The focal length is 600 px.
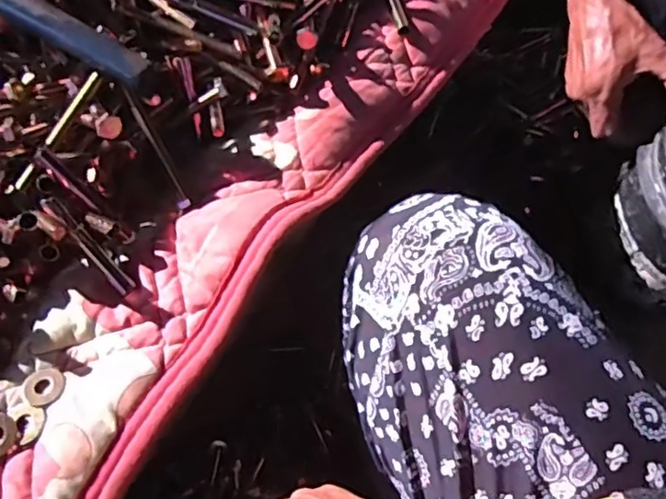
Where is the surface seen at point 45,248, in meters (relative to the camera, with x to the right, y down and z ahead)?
(-0.186, -0.001, 0.379)

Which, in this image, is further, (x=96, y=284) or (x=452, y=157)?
(x=452, y=157)

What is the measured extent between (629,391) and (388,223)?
6.15 inches

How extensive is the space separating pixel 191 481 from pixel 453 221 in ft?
1.581

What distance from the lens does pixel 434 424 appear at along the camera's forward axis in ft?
1.122

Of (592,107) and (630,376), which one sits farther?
(592,107)

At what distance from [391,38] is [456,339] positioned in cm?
30.1

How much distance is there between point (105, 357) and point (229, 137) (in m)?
0.198

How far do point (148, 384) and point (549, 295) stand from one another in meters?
0.240

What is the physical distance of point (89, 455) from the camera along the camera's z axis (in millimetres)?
340

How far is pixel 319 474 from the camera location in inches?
25.81

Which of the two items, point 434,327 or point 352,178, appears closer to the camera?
point 434,327

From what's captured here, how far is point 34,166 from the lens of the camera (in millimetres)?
405

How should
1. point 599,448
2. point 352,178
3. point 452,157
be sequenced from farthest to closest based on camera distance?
point 452,157 > point 352,178 > point 599,448

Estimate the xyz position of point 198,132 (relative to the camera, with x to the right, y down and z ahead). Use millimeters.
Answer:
(-111, -96, 484)

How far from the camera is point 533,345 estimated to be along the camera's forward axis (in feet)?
1.053

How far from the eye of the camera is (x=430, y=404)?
342 millimetres

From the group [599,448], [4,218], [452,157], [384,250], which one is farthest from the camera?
[452,157]

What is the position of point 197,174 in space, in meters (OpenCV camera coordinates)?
(-0.104, -0.058, 0.453)

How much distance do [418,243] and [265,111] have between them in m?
0.208

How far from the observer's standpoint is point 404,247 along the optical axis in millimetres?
347

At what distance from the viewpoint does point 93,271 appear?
406 millimetres

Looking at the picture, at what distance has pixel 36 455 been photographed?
34.6cm
